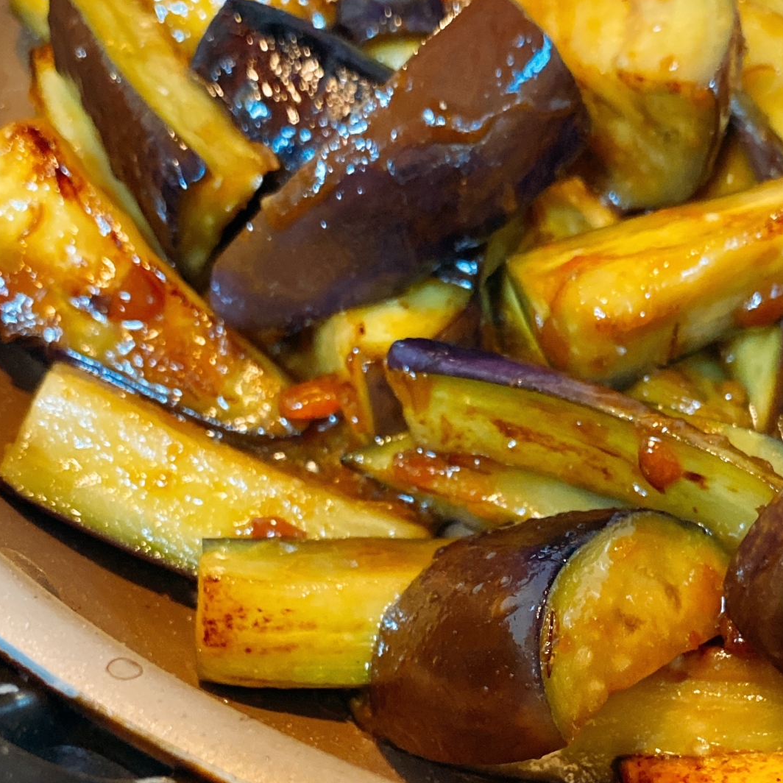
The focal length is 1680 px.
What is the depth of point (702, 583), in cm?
22.4
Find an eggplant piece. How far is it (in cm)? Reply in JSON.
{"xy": [702, 268], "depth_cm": 24.6}
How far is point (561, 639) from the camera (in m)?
0.206
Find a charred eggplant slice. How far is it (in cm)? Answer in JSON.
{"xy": [166, 477], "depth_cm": 23.9}
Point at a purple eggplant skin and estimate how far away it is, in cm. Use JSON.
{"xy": [411, 175], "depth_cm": 24.3}
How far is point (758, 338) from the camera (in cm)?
25.8
